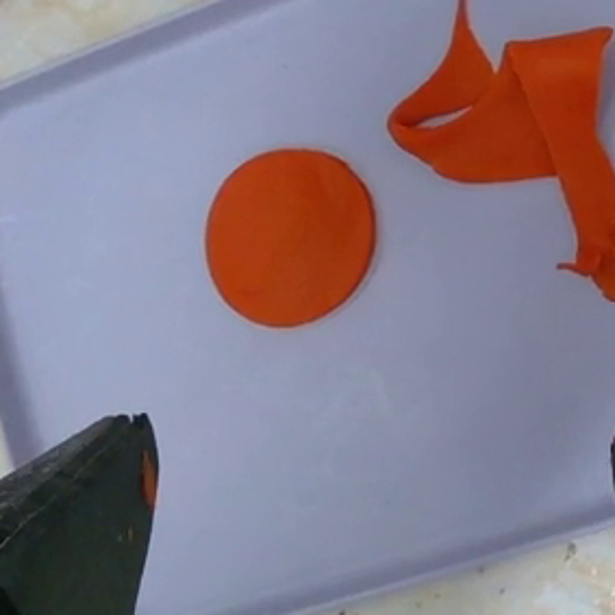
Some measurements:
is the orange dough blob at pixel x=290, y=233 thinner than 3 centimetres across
No
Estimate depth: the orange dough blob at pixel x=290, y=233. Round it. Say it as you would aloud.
Thirty-four centimetres
